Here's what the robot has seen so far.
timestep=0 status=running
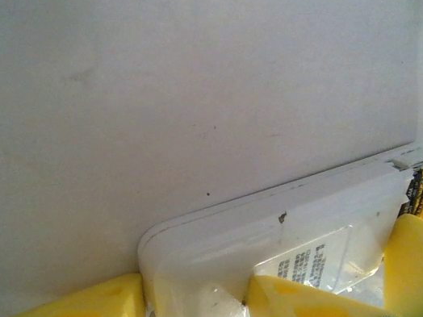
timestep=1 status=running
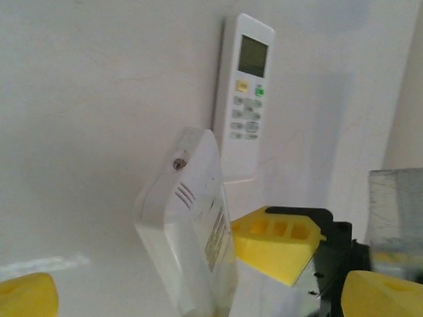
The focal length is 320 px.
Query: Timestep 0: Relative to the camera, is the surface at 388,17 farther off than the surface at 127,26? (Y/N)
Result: Y
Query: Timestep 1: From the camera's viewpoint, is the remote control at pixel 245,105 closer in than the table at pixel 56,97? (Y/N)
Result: N
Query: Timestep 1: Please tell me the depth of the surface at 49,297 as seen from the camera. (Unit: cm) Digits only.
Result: 8.6
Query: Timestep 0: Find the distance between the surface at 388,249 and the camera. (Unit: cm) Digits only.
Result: 12.5
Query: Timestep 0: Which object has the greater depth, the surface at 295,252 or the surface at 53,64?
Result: surface at 295,252
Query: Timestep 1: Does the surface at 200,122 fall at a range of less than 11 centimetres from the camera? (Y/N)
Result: N
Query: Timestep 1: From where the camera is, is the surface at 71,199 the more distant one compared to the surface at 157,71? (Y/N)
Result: N
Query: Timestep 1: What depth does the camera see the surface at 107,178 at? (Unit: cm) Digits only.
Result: 19.2
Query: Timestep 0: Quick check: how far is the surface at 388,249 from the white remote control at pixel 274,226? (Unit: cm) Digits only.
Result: 6.6
